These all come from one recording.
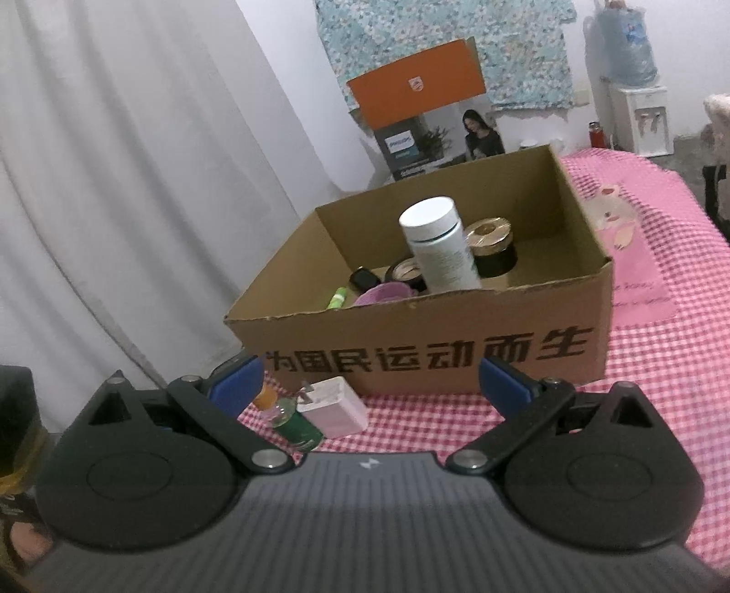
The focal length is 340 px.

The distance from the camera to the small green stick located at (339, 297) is 45.7 cm.
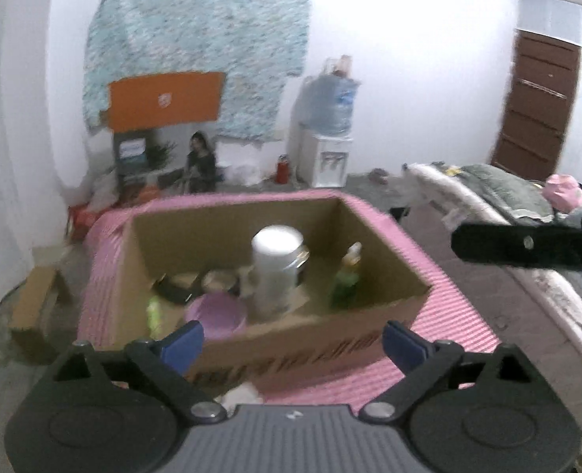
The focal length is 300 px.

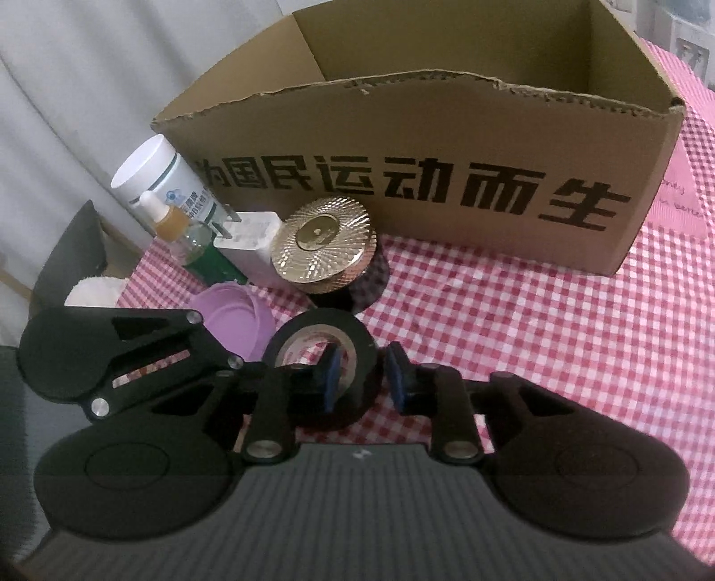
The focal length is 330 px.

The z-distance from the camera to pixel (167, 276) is 26.9 cm.
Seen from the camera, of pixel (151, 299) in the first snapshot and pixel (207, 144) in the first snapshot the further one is pixel (207, 144) in the first snapshot.
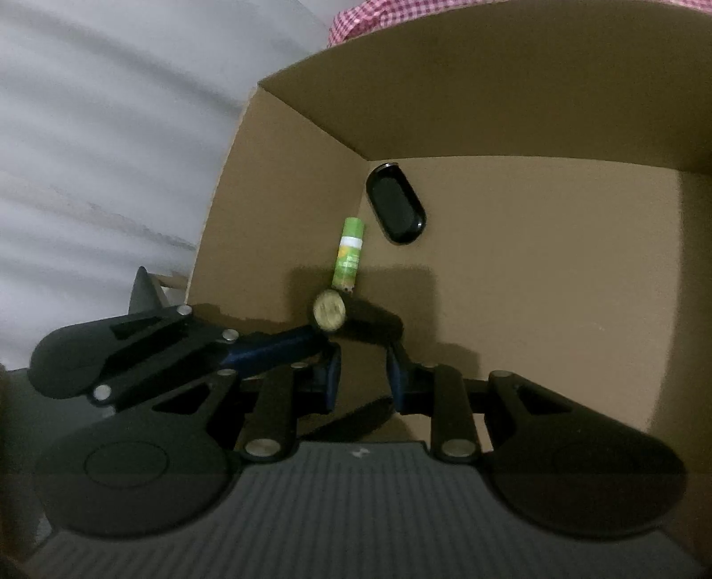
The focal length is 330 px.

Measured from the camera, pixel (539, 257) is 18.2 cm away.
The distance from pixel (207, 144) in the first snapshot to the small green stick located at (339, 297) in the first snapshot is 119.3 cm.
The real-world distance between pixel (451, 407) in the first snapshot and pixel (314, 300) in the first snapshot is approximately 23.6 cm.
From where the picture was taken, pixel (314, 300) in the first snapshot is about 43.4 cm away.
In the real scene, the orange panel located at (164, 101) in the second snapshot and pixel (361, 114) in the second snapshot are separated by 142.1 cm, point to point.
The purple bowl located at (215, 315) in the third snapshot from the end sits 35.1 cm from the camera.
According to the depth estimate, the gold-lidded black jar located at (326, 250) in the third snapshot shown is 16.8 cm from the camera.
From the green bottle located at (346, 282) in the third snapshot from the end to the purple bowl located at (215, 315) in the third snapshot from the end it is 16.8 cm.
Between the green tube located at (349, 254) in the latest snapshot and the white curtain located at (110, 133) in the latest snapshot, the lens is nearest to the green tube.
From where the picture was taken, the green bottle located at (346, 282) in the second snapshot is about 36.4 cm away.
